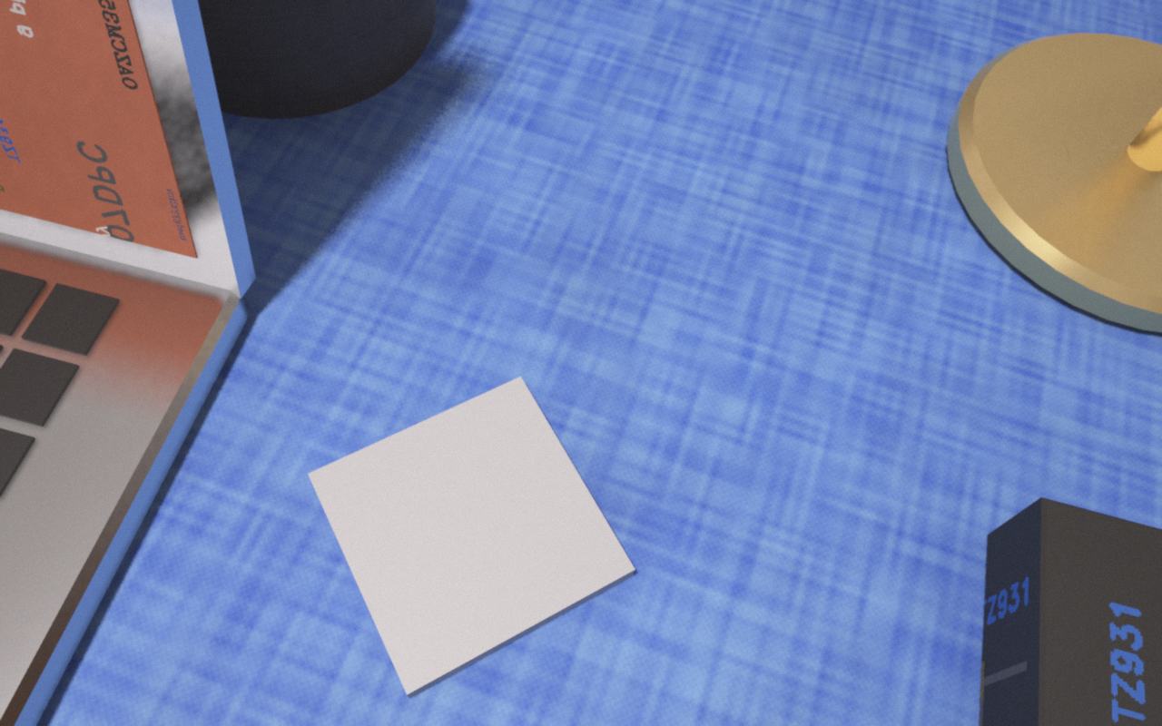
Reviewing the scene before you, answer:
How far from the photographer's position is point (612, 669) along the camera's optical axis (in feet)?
0.641

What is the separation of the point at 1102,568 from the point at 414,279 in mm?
174

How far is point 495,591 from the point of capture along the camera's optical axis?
0.197 metres

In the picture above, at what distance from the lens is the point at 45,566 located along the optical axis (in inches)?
7.35

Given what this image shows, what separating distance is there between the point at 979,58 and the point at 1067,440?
13.9 centimetres

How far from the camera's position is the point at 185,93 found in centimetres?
18.1

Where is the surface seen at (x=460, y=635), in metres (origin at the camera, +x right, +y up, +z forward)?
(-0.026, -0.058, 0.192)

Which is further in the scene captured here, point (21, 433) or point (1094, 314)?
point (1094, 314)

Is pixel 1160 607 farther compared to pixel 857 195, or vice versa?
pixel 857 195

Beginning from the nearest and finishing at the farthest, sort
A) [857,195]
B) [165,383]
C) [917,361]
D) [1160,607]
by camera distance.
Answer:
1. [1160,607]
2. [165,383]
3. [917,361]
4. [857,195]

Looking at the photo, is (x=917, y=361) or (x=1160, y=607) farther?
(x=917, y=361)

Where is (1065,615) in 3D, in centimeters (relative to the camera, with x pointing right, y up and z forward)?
(9.7, -5.1, 18.0)

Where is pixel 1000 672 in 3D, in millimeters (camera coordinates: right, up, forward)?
(89, -65, 191)

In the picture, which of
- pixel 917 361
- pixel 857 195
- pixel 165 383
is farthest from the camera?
pixel 857 195

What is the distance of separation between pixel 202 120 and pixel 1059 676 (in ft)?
0.670

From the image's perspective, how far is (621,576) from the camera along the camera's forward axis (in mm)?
201

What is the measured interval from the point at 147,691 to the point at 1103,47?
1.048 ft

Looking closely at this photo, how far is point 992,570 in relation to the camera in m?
0.207

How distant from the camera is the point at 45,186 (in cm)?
20.9

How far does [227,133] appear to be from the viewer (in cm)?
26.2

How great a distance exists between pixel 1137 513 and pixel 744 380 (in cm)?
10.1

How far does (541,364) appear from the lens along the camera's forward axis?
231 millimetres

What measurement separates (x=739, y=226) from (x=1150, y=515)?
127 mm
